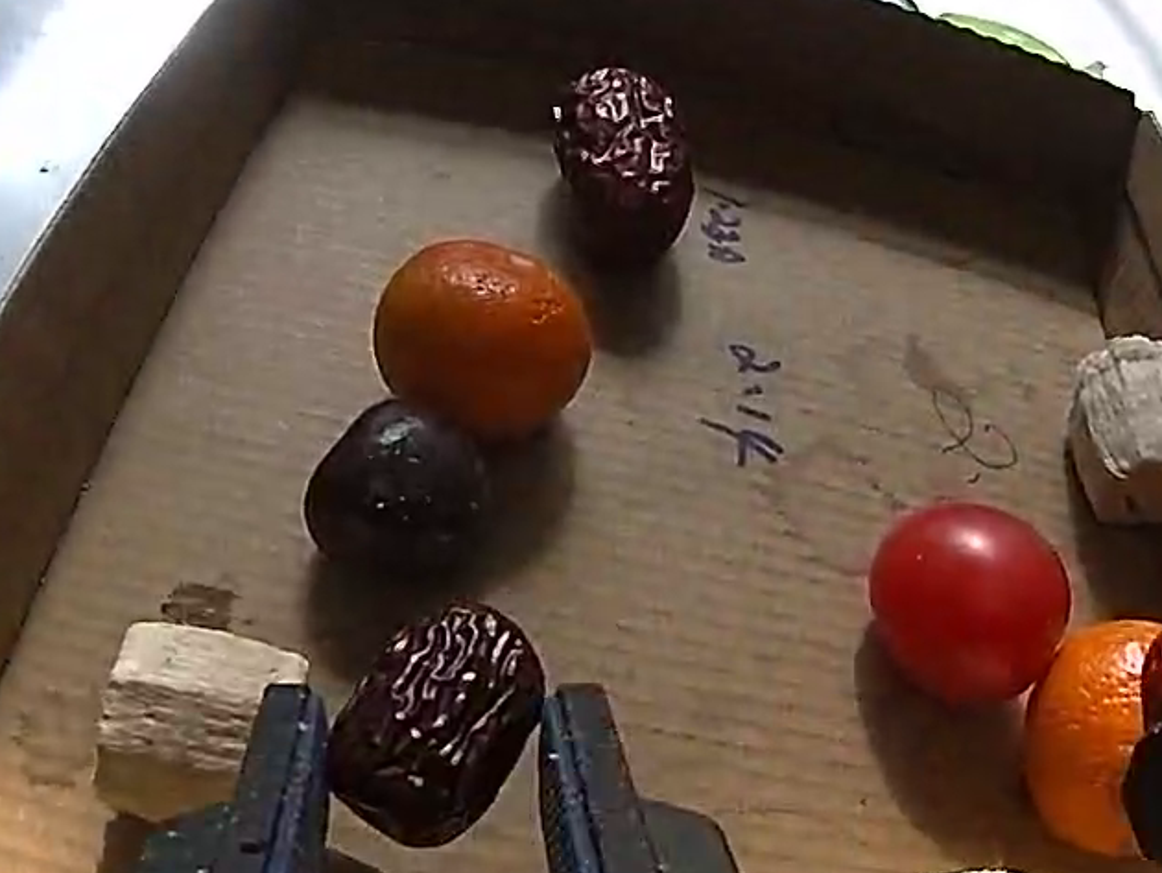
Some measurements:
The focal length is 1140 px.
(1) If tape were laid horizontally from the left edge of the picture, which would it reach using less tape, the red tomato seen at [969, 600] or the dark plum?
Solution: the dark plum
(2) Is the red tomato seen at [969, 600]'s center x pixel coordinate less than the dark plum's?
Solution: no
